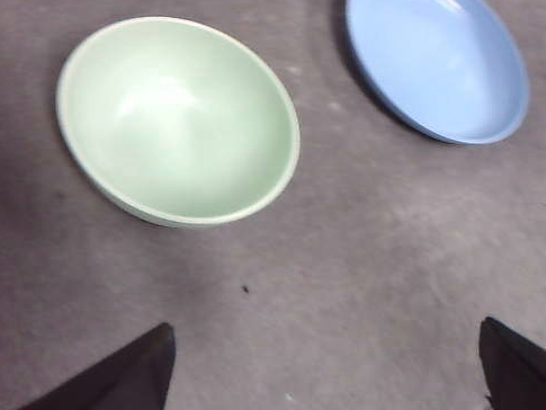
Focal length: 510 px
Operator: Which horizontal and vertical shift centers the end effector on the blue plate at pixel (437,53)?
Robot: Right 107 mm, up 41 mm
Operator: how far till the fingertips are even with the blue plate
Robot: Roughly 431 mm
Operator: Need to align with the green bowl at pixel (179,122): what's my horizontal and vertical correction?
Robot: Left 105 mm, up 5 mm
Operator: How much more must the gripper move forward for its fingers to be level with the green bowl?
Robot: Roughly 249 mm
